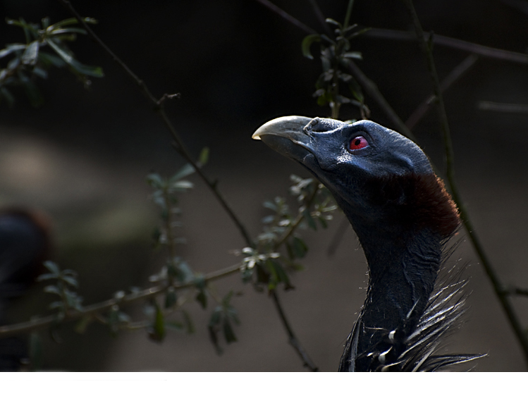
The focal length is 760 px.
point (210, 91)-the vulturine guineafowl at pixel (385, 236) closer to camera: vulturine guineafowl at pixel (385, 236)
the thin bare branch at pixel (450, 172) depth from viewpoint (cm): 31.8
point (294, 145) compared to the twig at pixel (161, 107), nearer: point (294, 145)
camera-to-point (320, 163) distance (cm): 27.1
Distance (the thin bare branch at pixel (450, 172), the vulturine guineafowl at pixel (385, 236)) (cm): 6.2
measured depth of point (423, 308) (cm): 27.1
